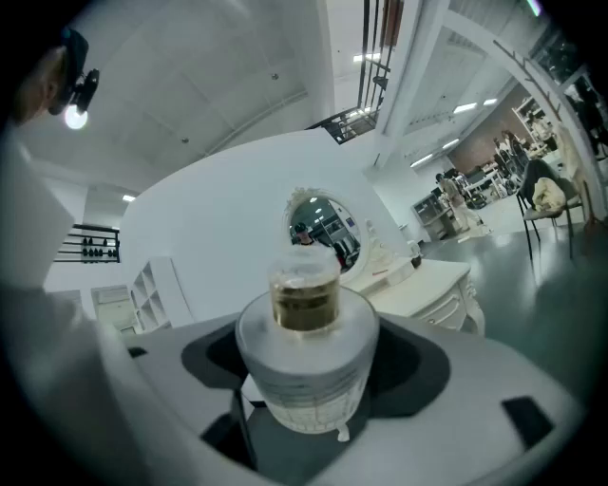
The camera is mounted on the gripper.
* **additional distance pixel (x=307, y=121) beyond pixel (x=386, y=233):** 312.4 cm
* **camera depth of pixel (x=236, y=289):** 104.6 cm
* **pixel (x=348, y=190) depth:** 95.6 cm
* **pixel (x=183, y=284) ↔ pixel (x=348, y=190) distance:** 175.9 cm
